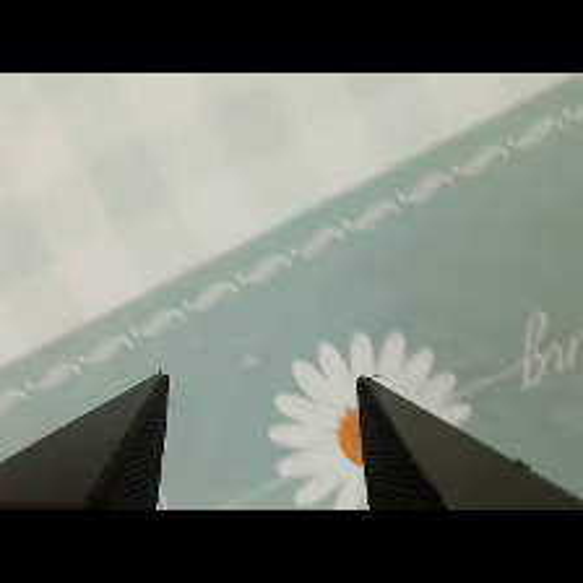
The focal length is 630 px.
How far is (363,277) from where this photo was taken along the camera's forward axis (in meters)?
0.363

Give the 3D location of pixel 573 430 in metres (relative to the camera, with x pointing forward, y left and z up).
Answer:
(0.370, -0.179, -0.077)

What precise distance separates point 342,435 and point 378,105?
0.192 meters

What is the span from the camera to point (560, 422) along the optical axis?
370mm

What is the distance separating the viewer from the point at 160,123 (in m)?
0.352

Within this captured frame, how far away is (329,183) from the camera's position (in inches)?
14.08

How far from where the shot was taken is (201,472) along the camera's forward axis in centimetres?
37.1

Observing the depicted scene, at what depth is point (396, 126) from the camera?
1.166 feet

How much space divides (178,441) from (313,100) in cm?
21.2

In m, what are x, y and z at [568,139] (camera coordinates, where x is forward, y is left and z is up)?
(0.359, -0.171, 0.093)

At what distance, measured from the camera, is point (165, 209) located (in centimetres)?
35.7

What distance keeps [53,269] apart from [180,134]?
0.106m

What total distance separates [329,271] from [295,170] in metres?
0.061

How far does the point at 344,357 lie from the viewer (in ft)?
1.202

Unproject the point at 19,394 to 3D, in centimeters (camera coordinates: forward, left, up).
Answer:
(36.4, 14.7, -5.4)

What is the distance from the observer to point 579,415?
1.214 feet

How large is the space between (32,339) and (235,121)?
6.75 inches

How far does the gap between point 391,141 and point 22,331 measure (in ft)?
0.784
